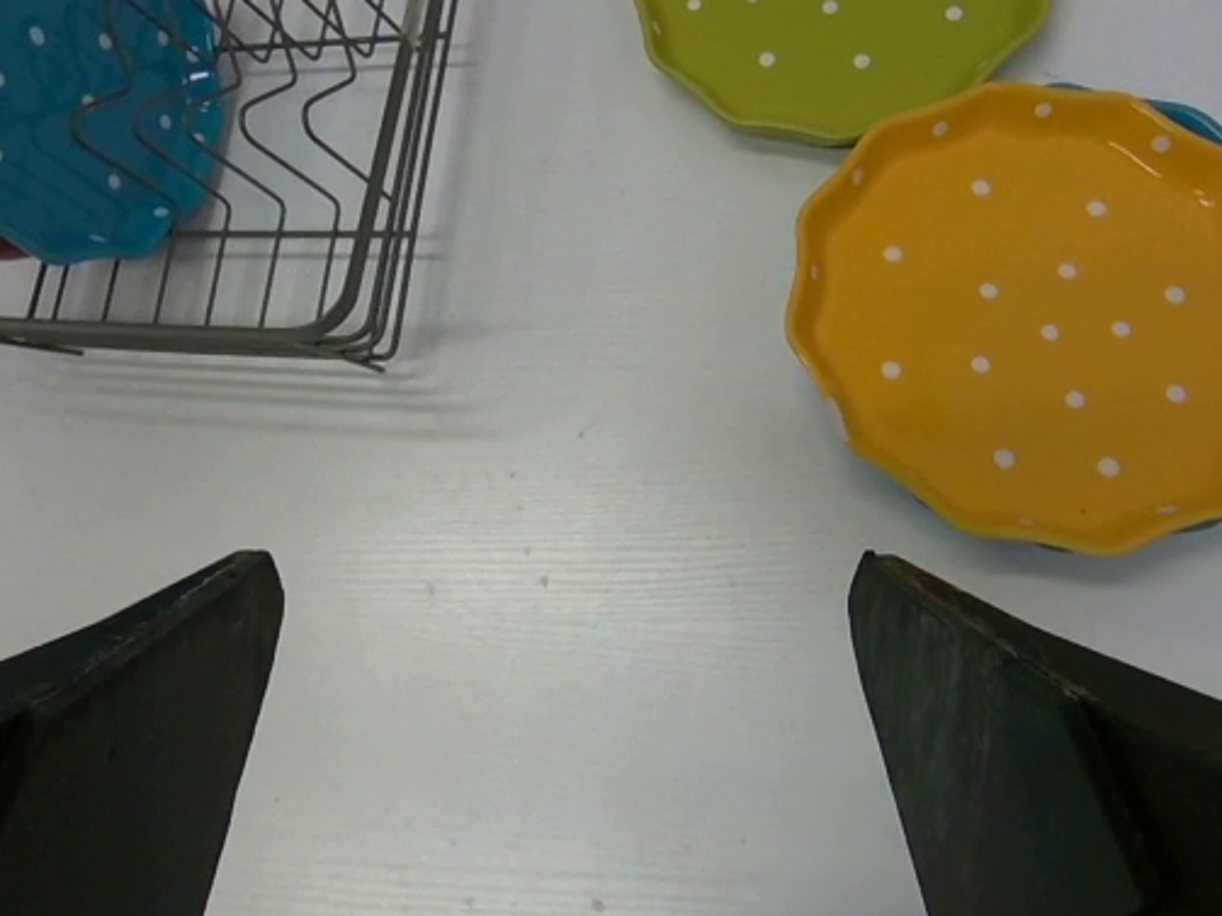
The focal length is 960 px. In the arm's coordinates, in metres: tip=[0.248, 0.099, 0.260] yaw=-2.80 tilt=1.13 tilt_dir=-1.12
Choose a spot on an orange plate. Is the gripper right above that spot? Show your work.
Orange plate: at (1055, 309)
Going straight down, the gripper lands at: (702, 647)
Error right in the picture ≈ 0.144 m
Error up in the picture ≈ 0.125 m
Picture right, in the arm's axes = (cos(yaw), sin(yaw)) = (cos(-2.80), sin(-2.80)) = (-0.942, -0.335)
Picture up, in the arm's axes = (-sin(yaw), cos(yaw)) = (0.335, -0.942)
Move = error right · picture right + error up · picture up = 0.144 · (-0.942, -0.335) + 0.125 · (0.335, -0.942) = (-0.094, -0.166) m
Goal = tip + move = (0.248, 0.099) + (-0.094, -0.166) = (0.154, -0.067) m
Length of the move = √((-0.094)² + (-0.166)²) = 0.191 m
Lined up (within 0.02 m)? 0.191 ≥ 0.02, so no
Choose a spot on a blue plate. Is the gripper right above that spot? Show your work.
Blue plate: at (23, 35)
Going straight down, the gripper lands at: (702, 647)
Error right in the picture ≈ -0.270 m
Error up in the picture ≈ 0.254 m
Picture right, in the arm's axes = (cos(yaw), sin(yaw)) = (cos(-2.80), sin(-2.80)) = (-0.942, -0.335)
Picture up, in the arm's axes = (-sin(yaw), cos(yaw)) = (0.335, -0.942)
Move = error right · picture right + error up · picture up = -0.270 · (-0.942, -0.335) + 0.254 · (0.335, -0.942) = (0.339, -0.149) m
Goal = tip + move = (0.248, 0.099) + (0.339, -0.149) = (0.587, -0.050) m
Length of the move = √(0.339² + (-0.149)²) = 0.370 m
Lined up (within 0.02 m)? 0.370 ≥ 0.02, so no
